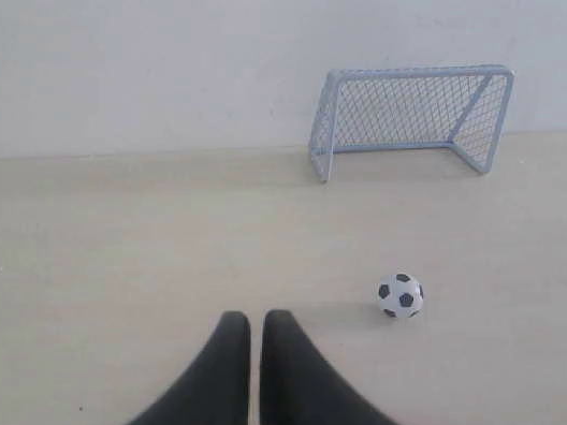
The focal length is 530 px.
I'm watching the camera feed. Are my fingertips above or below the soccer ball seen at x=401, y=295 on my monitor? below
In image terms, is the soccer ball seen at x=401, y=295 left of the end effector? no
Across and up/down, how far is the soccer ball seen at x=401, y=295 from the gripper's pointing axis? right: 4.0 inches and down: 4.2 inches
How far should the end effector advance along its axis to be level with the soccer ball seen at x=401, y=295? 9.6 inches
